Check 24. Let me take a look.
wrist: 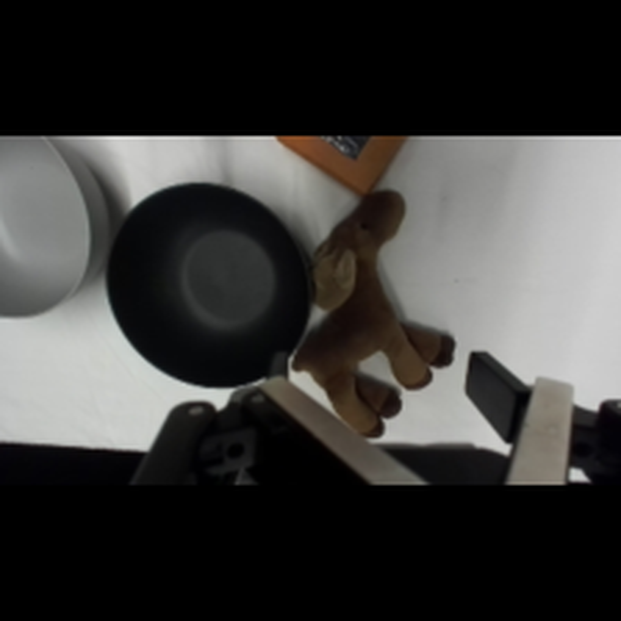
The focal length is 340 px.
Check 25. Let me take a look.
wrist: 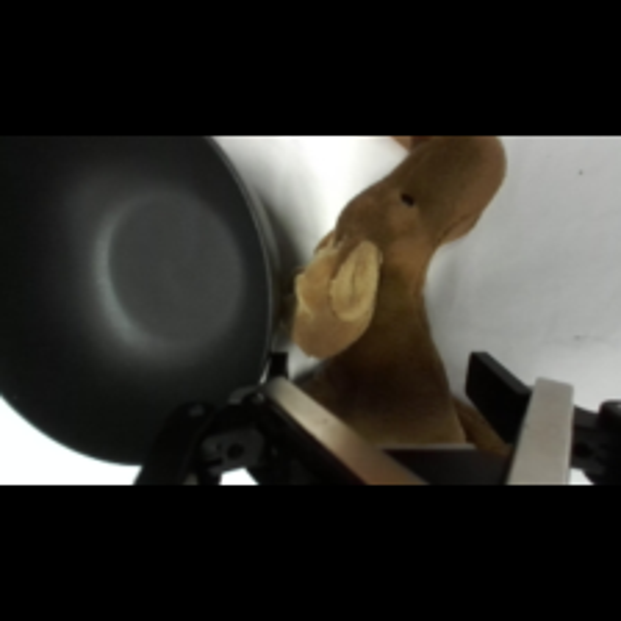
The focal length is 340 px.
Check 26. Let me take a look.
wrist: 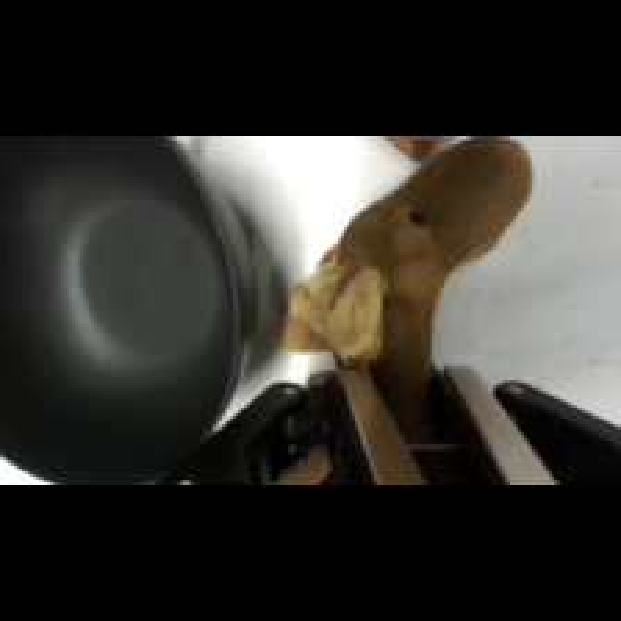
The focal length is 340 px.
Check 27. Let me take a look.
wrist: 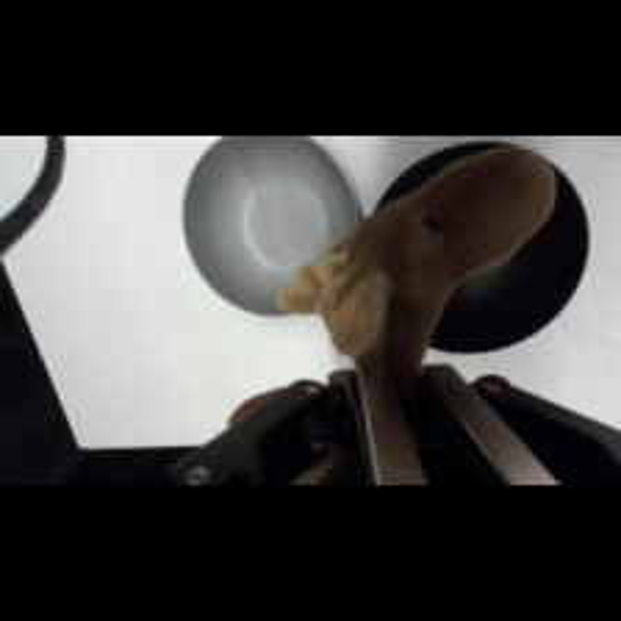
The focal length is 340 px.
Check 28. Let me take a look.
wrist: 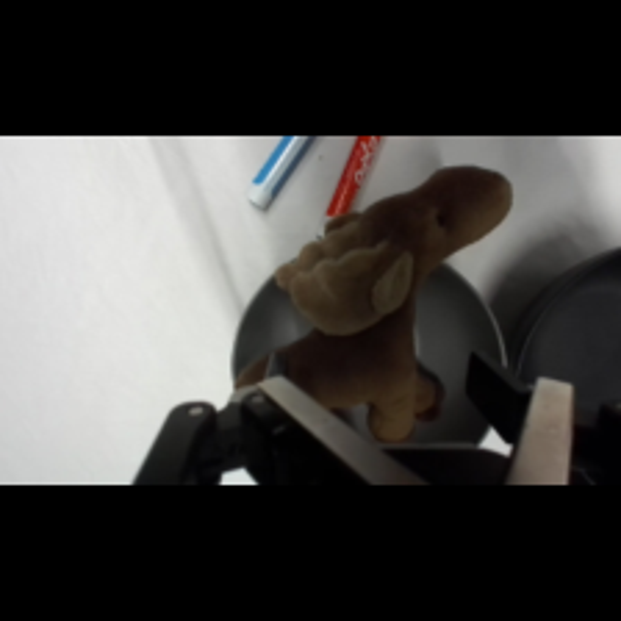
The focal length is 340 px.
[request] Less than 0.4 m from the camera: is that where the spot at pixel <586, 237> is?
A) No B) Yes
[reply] B
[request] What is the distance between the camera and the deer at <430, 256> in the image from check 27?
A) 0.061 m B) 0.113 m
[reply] B
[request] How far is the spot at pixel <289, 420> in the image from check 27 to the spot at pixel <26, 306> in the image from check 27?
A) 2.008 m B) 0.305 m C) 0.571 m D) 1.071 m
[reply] C
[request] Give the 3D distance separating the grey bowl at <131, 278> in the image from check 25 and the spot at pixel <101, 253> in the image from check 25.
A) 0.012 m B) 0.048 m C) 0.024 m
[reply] C
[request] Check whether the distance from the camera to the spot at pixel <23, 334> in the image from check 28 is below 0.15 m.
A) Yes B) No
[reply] B
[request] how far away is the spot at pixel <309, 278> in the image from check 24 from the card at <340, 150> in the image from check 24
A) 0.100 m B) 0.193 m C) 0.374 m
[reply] A
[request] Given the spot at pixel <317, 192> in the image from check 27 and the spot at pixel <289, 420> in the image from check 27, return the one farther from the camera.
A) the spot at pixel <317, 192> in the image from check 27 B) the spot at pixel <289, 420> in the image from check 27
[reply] A
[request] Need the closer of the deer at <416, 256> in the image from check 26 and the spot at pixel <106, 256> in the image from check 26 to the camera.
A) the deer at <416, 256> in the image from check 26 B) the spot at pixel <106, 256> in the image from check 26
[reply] A
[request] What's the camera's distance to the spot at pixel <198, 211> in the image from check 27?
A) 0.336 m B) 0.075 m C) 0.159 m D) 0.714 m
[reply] A
